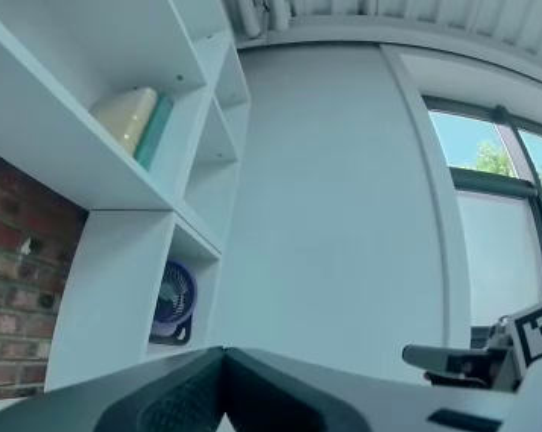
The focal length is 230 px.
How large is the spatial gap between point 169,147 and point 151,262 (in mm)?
230

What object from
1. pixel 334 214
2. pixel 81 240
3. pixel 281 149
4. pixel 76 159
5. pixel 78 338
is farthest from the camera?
pixel 281 149

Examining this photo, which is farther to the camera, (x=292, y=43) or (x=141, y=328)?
(x=292, y=43)

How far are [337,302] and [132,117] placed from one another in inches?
30.14

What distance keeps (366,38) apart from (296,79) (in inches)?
24.26

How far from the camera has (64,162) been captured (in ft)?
0.802

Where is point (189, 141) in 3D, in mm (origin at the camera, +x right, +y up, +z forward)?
(-155, 148, 417)

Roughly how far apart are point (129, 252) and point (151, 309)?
0.373ft

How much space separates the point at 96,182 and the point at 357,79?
1.384 meters

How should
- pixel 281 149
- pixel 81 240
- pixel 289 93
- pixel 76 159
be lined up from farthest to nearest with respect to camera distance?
pixel 289 93 > pixel 281 149 > pixel 81 240 > pixel 76 159

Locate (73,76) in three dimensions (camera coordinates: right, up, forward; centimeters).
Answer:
(-41.0, 32.2, 34.4)

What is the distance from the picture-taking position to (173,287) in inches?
17.58

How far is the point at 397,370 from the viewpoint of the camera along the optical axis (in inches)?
24.22

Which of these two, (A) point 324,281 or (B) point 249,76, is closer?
(A) point 324,281

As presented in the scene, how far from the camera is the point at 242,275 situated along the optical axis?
79.8 centimetres

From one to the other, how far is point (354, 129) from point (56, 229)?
117.4cm

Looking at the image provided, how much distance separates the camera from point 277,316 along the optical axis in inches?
28.64

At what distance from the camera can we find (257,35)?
1.175m

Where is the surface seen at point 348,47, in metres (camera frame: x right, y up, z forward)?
(0.554, 1.116, 1.367)

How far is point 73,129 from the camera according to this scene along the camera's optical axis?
0.611 ft

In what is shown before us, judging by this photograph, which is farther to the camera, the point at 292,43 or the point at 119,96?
the point at 292,43

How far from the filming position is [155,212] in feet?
1.230

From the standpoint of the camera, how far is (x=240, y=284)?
2.572 feet
